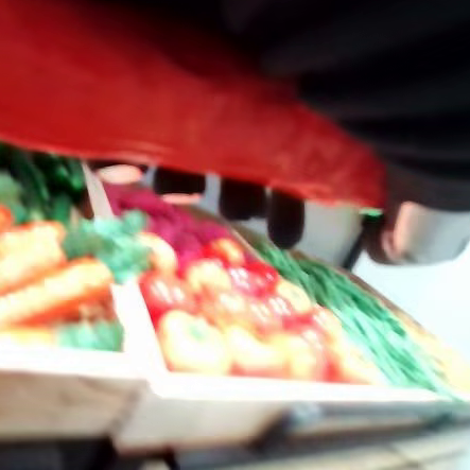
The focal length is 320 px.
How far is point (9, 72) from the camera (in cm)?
6.5
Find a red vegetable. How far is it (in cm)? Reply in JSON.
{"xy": [140, 100], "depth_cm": 7.4}
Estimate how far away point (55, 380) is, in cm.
10.8
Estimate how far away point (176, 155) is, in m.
0.085
